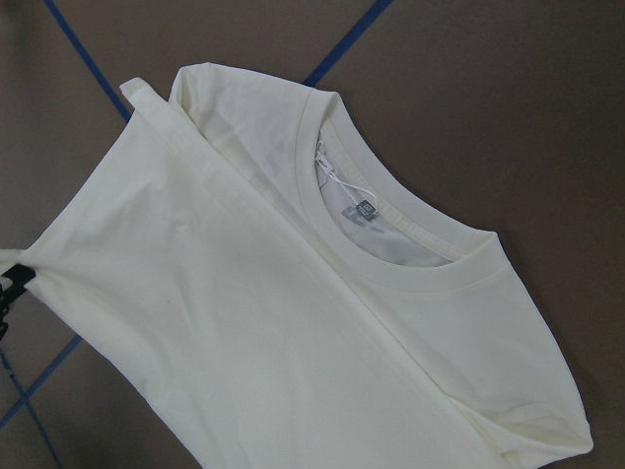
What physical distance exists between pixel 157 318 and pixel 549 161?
38.0cm

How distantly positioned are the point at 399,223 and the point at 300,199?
0.290ft

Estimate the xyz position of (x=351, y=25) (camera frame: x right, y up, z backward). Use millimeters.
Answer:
(31, 166, -359)

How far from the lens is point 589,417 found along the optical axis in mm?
309

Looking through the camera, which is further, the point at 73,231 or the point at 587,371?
the point at 73,231

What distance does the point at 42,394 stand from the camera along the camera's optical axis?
1.924ft

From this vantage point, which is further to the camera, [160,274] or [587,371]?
[160,274]

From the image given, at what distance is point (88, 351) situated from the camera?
0.538 m

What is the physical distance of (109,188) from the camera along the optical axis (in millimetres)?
481

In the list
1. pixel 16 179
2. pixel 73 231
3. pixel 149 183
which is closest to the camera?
pixel 149 183

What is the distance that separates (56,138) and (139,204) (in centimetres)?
16.6

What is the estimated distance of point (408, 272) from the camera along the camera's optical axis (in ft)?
1.163

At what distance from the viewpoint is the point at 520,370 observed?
12.73 inches

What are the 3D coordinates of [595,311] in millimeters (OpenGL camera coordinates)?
(188, -51, -301)

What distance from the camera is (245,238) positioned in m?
0.409

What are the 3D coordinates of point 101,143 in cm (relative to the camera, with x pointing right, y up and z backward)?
(-23.1, 10.0, -49.8)

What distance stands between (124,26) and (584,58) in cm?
42.1

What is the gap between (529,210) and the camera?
314mm

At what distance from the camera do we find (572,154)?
0.300 metres

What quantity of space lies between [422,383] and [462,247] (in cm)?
11.0

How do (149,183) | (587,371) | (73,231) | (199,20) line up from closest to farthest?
(587,371)
(199,20)
(149,183)
(73,231)

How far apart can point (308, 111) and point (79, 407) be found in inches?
17.94

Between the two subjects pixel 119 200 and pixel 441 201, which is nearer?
pixel 441 201
